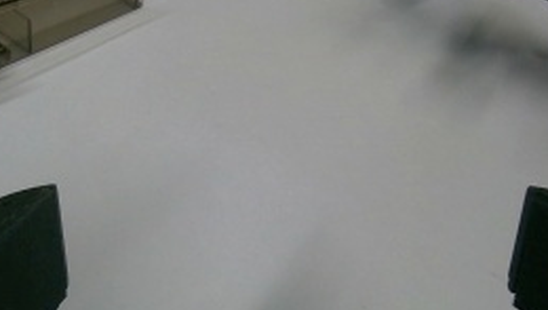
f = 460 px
The spot at (340, 68) sits 28.5 cm from the camera.
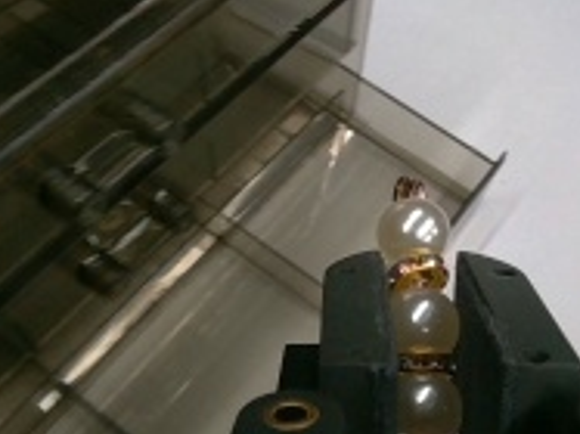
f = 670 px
The spot at (113, 358) sits 21.8 cm from the camera.
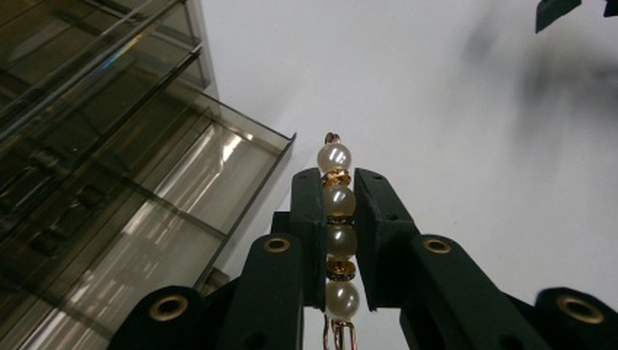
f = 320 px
The spot at (191, 24) sits 16.6 cm from the camera.
